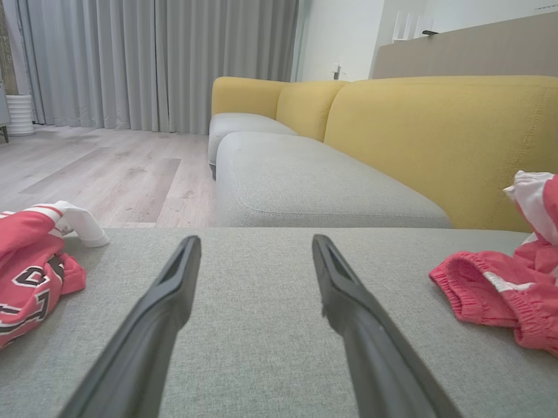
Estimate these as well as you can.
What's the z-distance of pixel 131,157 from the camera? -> 2.14 m
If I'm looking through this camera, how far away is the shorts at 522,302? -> 0.25 m
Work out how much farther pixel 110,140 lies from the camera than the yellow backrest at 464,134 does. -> 1.82 m
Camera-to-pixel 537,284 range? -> 0.26 m
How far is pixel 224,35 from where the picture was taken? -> 3.20 m
